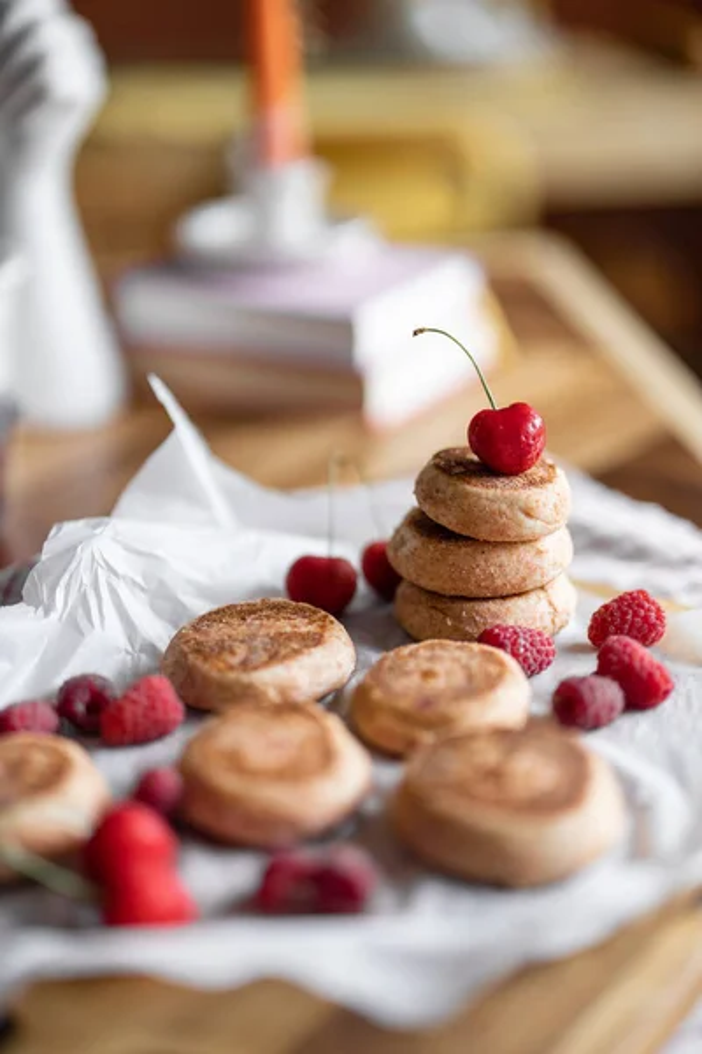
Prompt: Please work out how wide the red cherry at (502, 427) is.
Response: Measured across, the red cherry at (502, 427) comes to 25 millimeters.

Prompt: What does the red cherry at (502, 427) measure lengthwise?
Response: The overall length of the red cherry at (502, 427) works out to 57 millimeters.

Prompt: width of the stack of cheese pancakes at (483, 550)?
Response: The real-world width of the stack of cheese pancakes at (483, 550) is close to 71 millimeters.

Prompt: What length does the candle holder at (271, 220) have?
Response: The physical length of the candle holder at (271, 220) comes to roughly 95 millimeters.

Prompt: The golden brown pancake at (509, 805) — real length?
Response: The length of the golden brown pancake at (509, 805) is about 67 millimeters.

